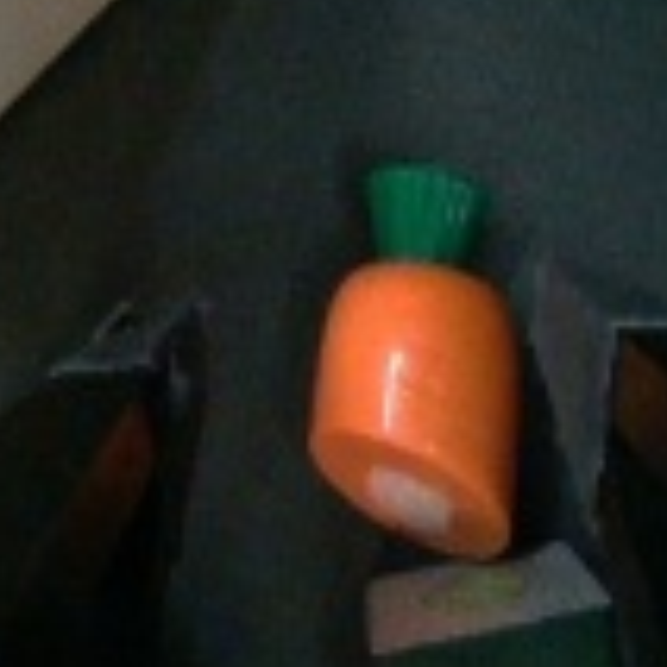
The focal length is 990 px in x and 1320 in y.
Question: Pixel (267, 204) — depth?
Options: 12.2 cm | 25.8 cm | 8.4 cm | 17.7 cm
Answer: 17.7 cm

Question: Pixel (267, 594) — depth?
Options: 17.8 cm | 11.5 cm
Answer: 17.8 cm

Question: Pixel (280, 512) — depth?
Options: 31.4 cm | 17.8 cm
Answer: 17.8 cm

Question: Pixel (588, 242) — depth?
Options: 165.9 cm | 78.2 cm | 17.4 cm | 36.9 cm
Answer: 17.4 cm

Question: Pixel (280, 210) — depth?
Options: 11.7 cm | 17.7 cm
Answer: 17.7 cm

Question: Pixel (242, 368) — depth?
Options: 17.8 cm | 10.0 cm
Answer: 17.8 cm

